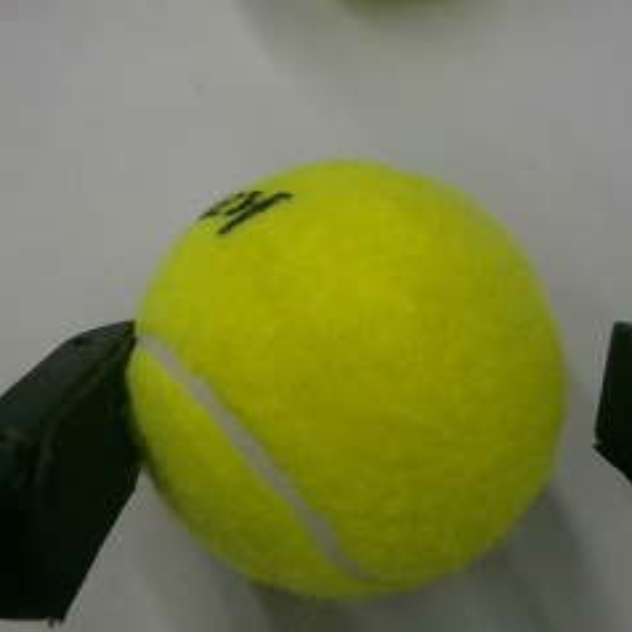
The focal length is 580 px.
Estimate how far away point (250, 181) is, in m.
0.15
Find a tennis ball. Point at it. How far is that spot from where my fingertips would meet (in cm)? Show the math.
Where the fingertips would meet: at (371, 351), depth ~ 11.2 cm
Tennis ball: at (349, 378), depth ~ 6.3 cm
Forward = object depth - fingertip depth = 6.3 - 11.2 = -4.9 cm
Right of the fingertips ~ -0.6 cm
Down from the fingertips ~ 0.0 cm
Total distance = sqrt(forward**2 + right**2 + down**2) = sqrt((-4.9)**2 + (-0.6)**2 + 0.0**2) = 4.9 cm
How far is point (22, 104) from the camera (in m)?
0.16
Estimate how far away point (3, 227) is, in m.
0.15
